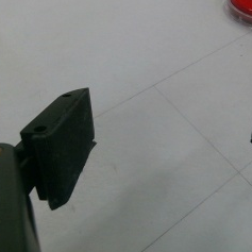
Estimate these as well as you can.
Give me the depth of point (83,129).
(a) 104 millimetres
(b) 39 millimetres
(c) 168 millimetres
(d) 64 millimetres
a
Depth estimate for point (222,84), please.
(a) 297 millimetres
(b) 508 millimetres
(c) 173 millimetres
c
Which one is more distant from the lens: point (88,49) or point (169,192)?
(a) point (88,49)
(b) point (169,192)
a
